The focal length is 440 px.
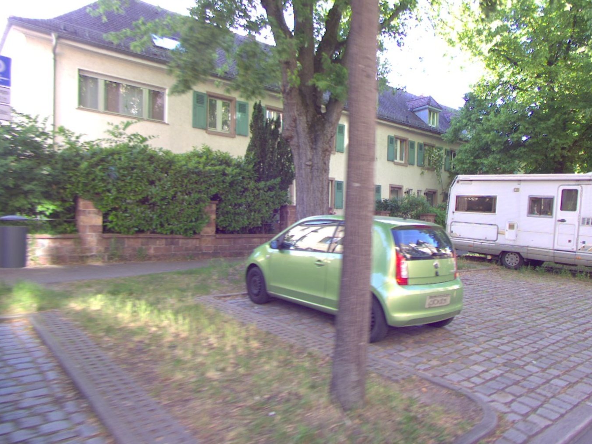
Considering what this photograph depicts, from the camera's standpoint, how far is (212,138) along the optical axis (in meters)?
17.4

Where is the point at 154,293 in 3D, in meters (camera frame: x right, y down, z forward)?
(-2.28, 1.11, 7.09)

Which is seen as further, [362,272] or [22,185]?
[22,185]

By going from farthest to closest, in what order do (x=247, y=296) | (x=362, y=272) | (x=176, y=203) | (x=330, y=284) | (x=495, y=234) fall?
(x=495, y=234), (x=176, y=203), (x=247, y=296), (x=330, y=284), (x=362, y=272)

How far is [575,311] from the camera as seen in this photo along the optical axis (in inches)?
287

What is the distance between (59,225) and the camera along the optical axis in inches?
422

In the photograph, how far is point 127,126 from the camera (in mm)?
12425

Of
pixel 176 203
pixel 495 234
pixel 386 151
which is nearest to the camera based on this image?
pixel 176 203

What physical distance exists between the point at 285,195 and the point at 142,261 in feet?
17.3

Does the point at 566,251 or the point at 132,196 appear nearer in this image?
the point at 132,196

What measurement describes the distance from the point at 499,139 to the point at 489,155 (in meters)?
1.78

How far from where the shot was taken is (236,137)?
18072 millimetres

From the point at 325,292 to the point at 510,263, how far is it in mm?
10533

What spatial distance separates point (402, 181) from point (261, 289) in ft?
63.5

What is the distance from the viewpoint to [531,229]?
12.9 meters

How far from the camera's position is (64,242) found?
415 inches

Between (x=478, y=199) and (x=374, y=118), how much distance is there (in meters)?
14.1

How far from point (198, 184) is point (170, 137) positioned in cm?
460

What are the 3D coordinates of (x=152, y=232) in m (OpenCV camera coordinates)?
(-3.84, 0.29, 11.85)

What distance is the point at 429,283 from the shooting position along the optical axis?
512 centimetres

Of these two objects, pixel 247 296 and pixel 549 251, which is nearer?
pixel 247 296

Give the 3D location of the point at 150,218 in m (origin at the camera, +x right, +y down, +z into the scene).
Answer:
(-3.91, -0.09, 11.85)

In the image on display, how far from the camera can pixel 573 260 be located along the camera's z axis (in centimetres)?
1212
